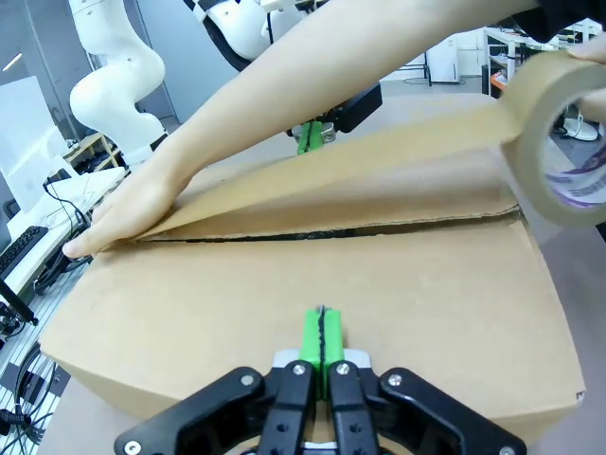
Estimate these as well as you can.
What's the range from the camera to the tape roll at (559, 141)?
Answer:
about 2008 mm
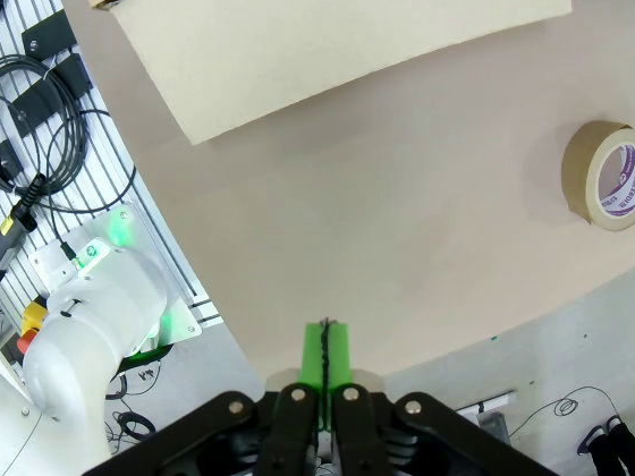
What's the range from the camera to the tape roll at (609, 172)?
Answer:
about 374 mm
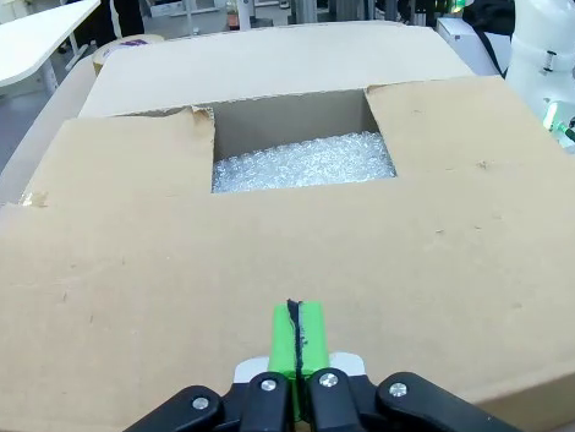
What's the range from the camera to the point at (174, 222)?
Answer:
about 213 mm
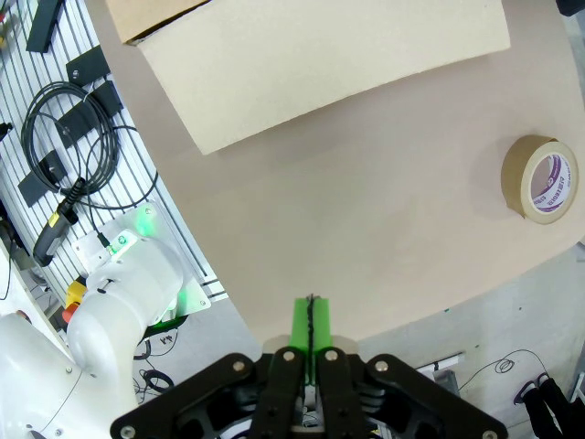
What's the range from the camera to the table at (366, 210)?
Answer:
about 393 mm
